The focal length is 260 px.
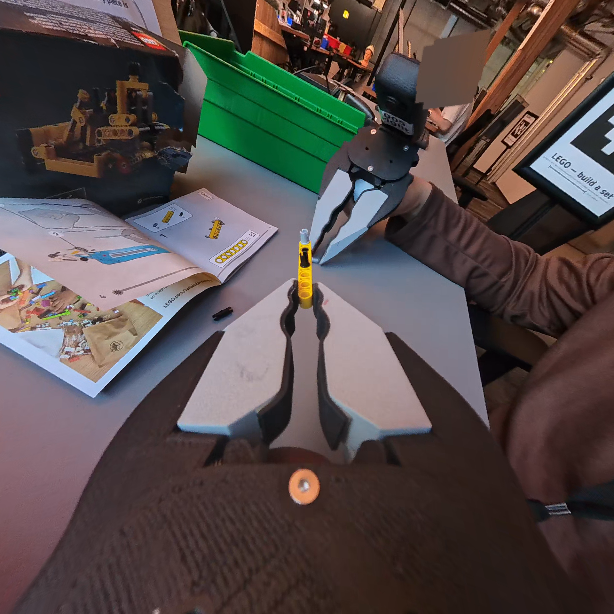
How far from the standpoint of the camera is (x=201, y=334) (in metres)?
0.19

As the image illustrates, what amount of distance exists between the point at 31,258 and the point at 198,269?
0.08 meters

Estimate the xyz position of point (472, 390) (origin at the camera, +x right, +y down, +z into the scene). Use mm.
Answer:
(164, 83, 256)

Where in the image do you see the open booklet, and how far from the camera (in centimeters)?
[206, 229], 25.7 centimeters

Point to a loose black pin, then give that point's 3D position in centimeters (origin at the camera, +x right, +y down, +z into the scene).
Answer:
(222, 312), at (-6.5, 0.5, 19.9)

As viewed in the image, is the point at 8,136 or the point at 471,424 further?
the point at 8,136

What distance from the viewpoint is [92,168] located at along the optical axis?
0.18 metres

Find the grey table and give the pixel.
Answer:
[398, 299]

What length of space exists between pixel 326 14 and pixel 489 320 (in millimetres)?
4448

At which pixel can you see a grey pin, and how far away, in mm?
(303, 234), 160 mm

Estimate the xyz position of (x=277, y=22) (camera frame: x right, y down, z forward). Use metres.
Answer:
(-0.297, -2.854, 2.585)

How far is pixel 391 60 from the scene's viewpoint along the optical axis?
0.644 ft

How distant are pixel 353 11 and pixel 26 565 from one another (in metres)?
6.46

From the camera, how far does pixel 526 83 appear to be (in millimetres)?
4694

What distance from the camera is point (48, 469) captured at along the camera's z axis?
116 mm

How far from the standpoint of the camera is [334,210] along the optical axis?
28.8 cm

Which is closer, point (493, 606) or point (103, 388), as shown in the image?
point (493, 606)

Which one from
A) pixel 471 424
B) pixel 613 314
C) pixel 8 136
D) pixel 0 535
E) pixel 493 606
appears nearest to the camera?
pixel 493 606

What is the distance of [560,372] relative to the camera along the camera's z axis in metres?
0.29

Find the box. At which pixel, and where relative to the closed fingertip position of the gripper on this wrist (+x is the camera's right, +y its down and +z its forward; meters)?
(90, 116), offset (-0.135, -0.104, 0.008)

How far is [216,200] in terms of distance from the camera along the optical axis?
0.30 metres

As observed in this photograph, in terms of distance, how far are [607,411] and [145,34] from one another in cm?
48.0
